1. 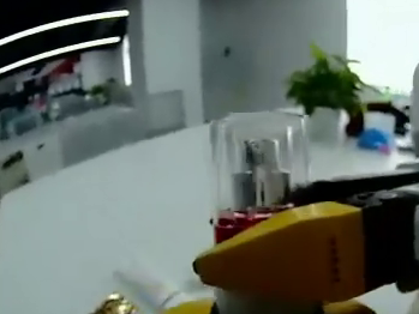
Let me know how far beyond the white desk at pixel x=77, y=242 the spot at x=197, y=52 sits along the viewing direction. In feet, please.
~7.7 feet

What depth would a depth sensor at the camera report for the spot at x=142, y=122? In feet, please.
~6.4 feet

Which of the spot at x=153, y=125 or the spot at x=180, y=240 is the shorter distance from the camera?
The spot at x=180, y=240

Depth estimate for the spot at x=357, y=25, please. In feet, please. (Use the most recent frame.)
~6.0 feet

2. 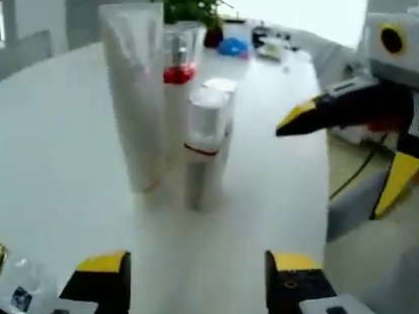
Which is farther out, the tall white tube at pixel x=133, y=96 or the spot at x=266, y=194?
The spot at x=266, y=194

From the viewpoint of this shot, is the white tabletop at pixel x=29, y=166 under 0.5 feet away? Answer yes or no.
No

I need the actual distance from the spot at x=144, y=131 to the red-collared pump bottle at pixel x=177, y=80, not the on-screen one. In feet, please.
~0.2 feet

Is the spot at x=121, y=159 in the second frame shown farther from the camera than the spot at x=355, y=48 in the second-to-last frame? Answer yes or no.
No

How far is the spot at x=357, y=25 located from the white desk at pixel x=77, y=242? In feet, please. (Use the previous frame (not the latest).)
~8.2 feet

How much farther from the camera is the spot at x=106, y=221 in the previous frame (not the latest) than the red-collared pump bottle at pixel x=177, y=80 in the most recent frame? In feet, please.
1.3 feet

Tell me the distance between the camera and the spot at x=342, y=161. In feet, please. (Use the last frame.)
~5.3 feet

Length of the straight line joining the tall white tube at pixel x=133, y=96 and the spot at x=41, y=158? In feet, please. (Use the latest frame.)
~0.8 feet

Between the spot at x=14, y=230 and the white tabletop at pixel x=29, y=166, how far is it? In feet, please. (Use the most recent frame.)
~0.4 feet

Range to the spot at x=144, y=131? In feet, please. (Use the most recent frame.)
~0.5 feet

